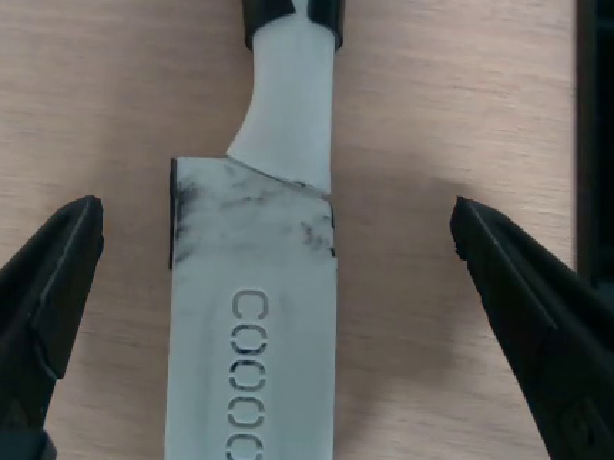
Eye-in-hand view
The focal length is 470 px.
farther target (pixel <405, 453>, pixel <519, 241>): pixel <405, 453>
farther target (pixel <242, 74>, pixel <267, 96>): pixel <242, 74>
lens-to-blade at <251, 339> distance: 11 cm
pixel <200, 237> observed depth: 11 cm
viewer distance to pixel <136, 435>: 12 cm
camera-to-pixel <269, 430> distance: 11 cm
pixel <405, 453> distance from the blade at <251, 339>: 6 cm
